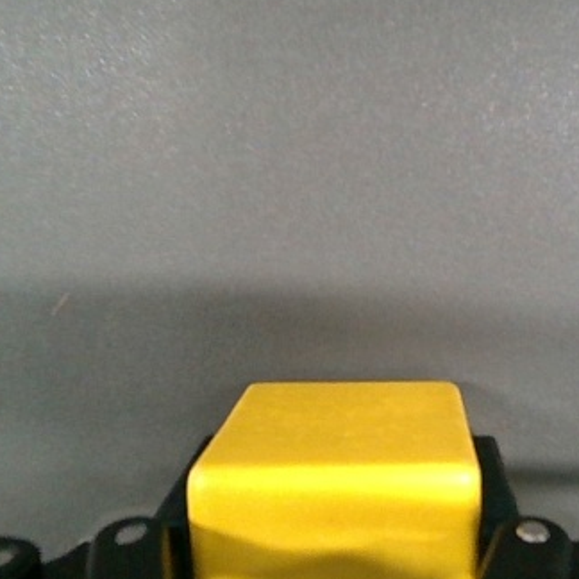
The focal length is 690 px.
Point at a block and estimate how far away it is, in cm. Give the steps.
Location: (338, 522)
Opposite edges: (190, 522), (479, 522)
Size in the image = 479 - 190 = 289 px
Actual size ≈ 4.7 cm
Distance from the camera = focal length * actual size / size in the image = 690 * 4.7 / 289 = 11.2 cm
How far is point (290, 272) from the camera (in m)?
0.166
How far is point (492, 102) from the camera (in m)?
0.163
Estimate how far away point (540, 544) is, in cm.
11.1
